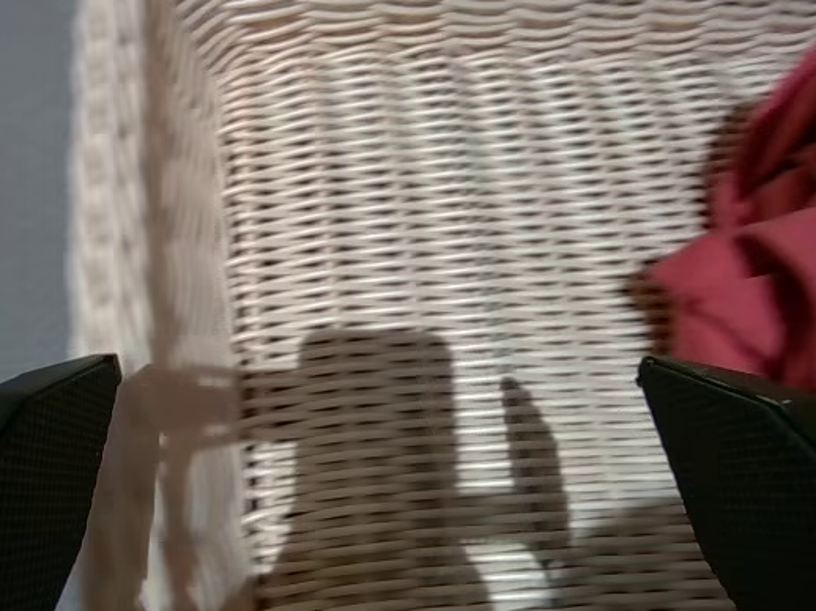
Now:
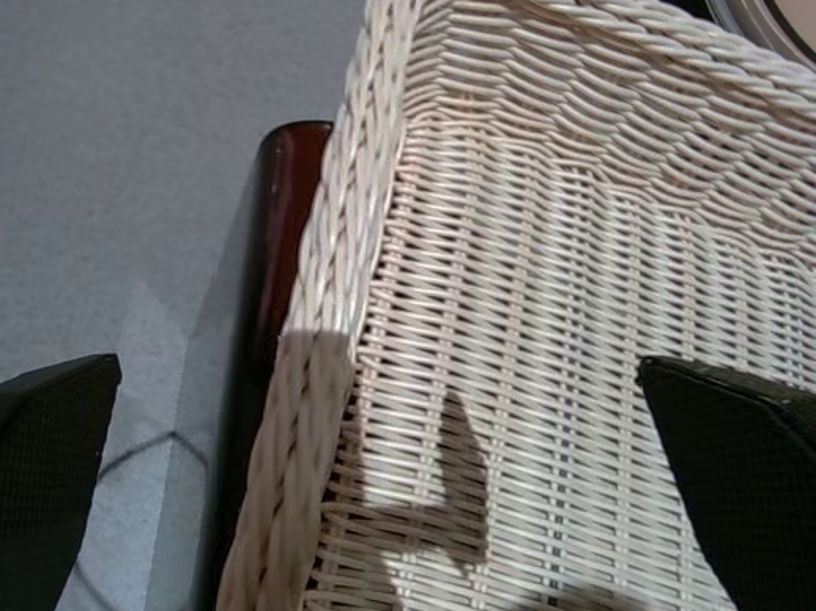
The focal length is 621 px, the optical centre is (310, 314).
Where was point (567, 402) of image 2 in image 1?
[491, 307]
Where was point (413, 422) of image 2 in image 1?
[327, 390]
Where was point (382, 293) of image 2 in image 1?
[247, 269]
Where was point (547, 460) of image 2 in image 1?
[487, 377]
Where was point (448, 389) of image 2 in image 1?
[354, 341]
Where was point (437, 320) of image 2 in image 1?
[318, 274]
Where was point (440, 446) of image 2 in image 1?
[364, 403]
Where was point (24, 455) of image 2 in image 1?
on the gripper
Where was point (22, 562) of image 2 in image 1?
on the gripper
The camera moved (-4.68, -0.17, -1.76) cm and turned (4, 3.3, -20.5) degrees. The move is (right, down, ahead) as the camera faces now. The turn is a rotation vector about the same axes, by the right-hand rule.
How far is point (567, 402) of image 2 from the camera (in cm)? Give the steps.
Same point in image 1: (491, 307)
Lens distortion: small
Corrected for the turn = (491, 307) rotated by (-4, -3.3, 20.5) degrees = (438, 406)
Disparity in x = 438 − 567 = -129 px
Pixels from centre = 438 − 310 = 128 px
Depth = (focal length × move right − pixels from centre × move ahead) / disparity = (621 × (-4.68) − 128 × (-1.76)) / (-129) = (-2906.28 − (-225.28)) / (-129) = -2681 / (-129) = 20.8 cm
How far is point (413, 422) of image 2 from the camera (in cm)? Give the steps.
Same point in image 1: (327, 390)
Lens distortion: small
Corrected for the turn = (327, 390) rotated by (-4, -3.3, 20.5) degrees = (256, 428)
Disparity in x = 256 − 413 = -157 px
Pixels from centre = 256 − 310 = -54 px
Depth = (focal length × move right − pixels from centre × move ahead) / disparity = (621 × (-4.68) − (-54) × (-1.76)) / (-157) = (-2906.28 − 95.04) / (-157) = -3001.32 / (-157) = 19.1 cm
